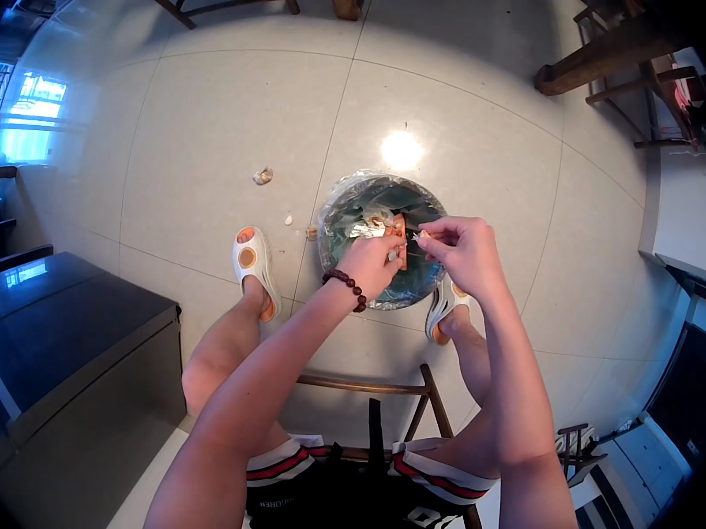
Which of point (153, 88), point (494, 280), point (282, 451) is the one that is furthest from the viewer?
point (153, 88)

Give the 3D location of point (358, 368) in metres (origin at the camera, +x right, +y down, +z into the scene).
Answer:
(0.021, 0.359, 0.890)

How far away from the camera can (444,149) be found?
28.75 inches

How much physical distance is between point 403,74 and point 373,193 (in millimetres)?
489

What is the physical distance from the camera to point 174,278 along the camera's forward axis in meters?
0.824

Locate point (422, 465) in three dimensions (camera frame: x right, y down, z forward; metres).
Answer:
(0.130, 0.356, 0.373)

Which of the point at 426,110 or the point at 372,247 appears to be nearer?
the point at 372,247

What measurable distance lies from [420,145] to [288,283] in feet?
1.893

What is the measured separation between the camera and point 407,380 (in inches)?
35.99

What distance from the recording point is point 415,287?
571mm

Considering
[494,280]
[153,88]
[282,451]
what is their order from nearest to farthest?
[494,280], [282,451], [153,88]

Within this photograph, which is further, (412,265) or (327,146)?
(327,146)

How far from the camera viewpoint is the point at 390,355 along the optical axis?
882 mm

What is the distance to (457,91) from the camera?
2.227 feet

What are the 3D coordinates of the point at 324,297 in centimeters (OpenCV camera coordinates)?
(-3.3, 3.8, 31.5)

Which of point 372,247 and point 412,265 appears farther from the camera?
point 412,265

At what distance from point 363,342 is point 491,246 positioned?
25.39 inches

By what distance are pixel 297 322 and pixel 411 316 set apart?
1.981ft

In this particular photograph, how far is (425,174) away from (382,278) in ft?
1.681

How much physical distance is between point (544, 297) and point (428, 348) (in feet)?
1.534

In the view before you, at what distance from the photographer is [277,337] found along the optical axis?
0.290 m

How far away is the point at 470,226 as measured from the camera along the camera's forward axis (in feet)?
0.998

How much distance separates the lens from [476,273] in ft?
0.952
